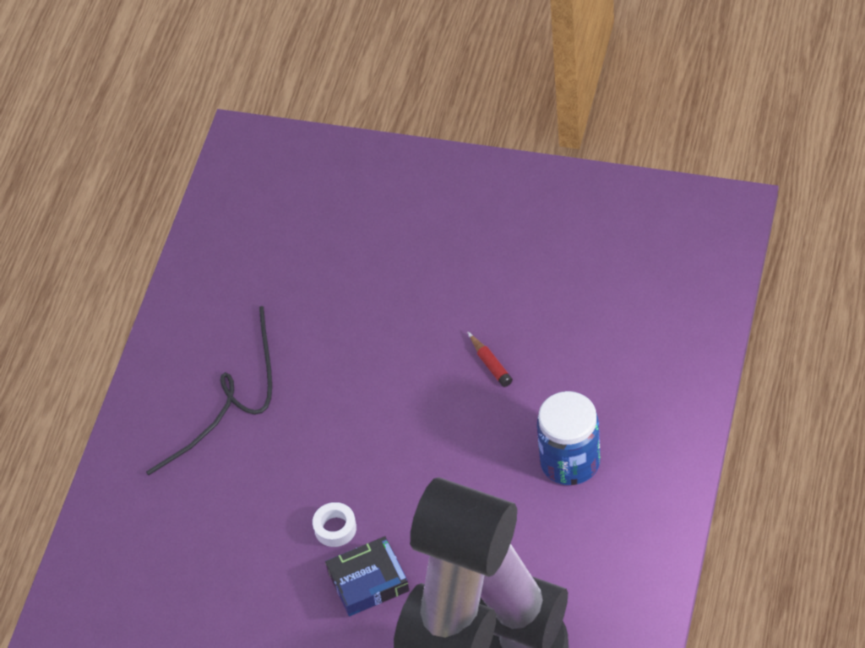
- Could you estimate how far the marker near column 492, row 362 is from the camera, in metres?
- Around 2.90 meters.
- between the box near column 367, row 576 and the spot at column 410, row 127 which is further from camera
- The spot at column 410, row 127 is further.
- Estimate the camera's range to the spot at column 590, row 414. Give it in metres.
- Approximately 2.74 meters.
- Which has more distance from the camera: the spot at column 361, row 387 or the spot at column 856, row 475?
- The spot at column 856, row 475.
